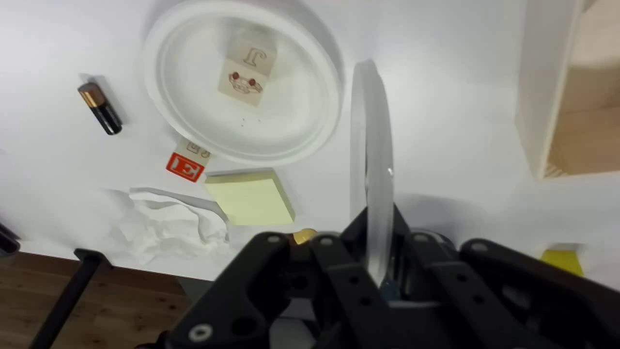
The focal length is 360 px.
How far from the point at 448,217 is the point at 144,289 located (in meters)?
2.16

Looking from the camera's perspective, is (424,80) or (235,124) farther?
(235,124)

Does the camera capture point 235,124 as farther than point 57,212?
No

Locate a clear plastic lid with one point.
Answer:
(380, 160)

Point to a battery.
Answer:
[100,109]

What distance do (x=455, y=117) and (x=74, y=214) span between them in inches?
19.14

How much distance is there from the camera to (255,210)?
0.39m

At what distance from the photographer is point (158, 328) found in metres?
1.99

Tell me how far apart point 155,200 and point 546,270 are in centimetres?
39.9

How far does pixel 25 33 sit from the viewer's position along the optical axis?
0.887 ft

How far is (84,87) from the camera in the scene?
0.29m

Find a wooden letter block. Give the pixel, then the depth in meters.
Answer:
(247, 72), 0.245 meters

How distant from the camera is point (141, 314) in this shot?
2.02 m

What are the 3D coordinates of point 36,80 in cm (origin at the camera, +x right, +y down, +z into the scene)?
(-23.8, -8.3, 30.5)

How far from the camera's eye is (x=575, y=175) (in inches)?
8.75

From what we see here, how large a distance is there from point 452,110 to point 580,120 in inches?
3.39

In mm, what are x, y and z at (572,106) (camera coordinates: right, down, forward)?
(190, -52, 260)

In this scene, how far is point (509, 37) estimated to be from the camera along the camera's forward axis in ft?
0.75

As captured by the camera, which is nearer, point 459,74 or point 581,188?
point 459,74

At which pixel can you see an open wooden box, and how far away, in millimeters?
[545,97], 207 millimeters

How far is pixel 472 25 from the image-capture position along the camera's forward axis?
0.22 m
